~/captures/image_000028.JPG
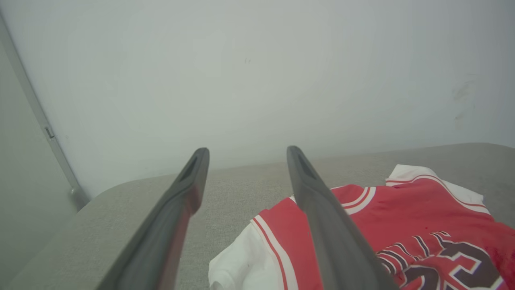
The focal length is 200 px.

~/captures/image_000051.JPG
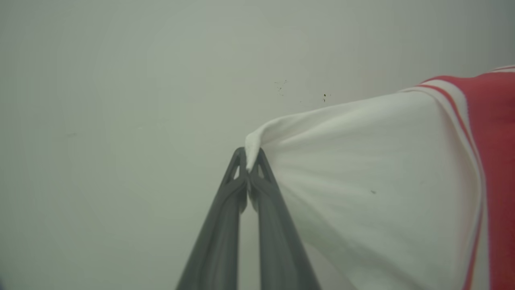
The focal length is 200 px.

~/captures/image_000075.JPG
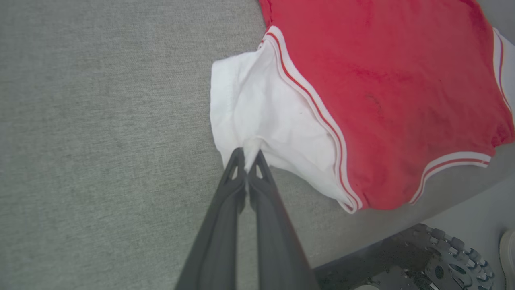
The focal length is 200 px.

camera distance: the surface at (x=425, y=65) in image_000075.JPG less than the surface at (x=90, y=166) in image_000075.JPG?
no
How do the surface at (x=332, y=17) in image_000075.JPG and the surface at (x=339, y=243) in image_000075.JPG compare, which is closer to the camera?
the surface at (x=339, y=243) in image_000075.JPG
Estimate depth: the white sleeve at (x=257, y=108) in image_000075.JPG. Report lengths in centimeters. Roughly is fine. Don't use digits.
fifteen centimetres
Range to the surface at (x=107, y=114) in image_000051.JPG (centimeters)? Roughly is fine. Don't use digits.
thirty-nine centimetres
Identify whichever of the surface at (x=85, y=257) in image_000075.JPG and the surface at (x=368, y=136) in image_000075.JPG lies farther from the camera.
the surface at (x=368, y=136) in image_000075.JPG
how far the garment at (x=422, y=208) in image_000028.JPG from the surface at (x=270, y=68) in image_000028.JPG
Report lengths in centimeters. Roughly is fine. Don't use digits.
forty-eight centimetres
